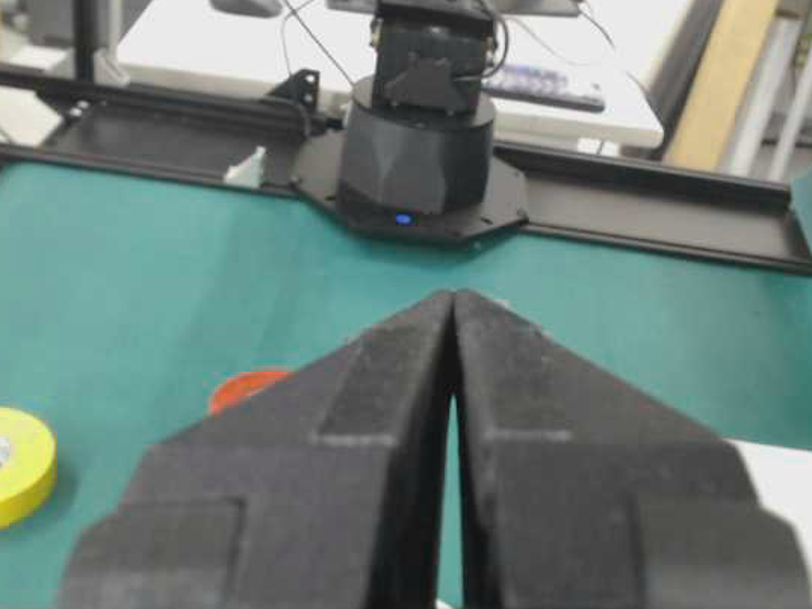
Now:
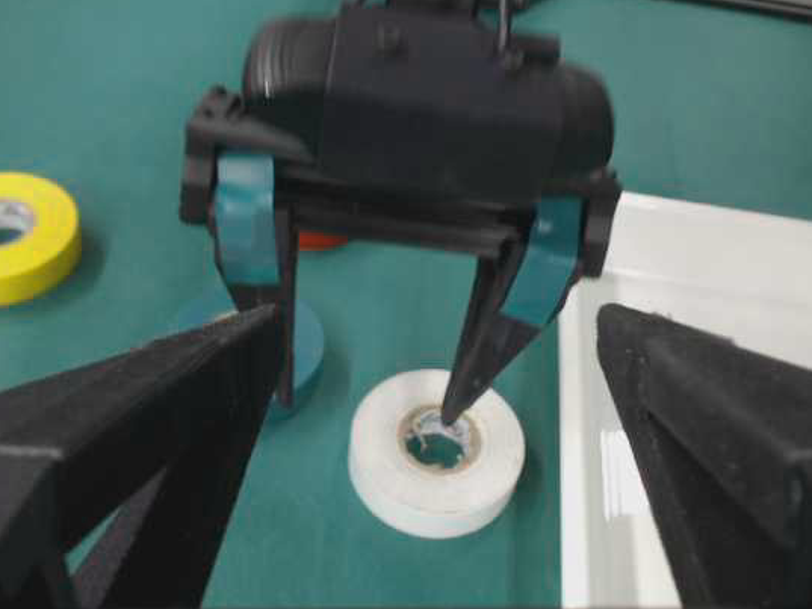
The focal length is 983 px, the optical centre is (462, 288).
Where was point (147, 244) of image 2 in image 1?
[119, 472]
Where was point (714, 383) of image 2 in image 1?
on the gripper
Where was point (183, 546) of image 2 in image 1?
on the gripper
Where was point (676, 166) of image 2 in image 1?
hidden
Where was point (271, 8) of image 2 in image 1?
[243, 257]
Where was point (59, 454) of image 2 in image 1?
on the gripper
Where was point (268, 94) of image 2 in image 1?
moved
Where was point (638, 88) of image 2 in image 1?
[581, 325]
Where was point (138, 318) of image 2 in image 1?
hidden
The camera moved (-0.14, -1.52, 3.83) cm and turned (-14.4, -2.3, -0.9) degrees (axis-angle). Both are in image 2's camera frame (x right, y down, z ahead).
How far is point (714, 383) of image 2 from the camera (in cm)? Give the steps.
In image 1: it moves with the camera, so can't triangulate
Depth ≈ 10.8 cm
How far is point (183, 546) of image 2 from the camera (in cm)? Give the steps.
In image 1: it moves with the camera, so can't triangulate
Depth ≈ 12.1 cm
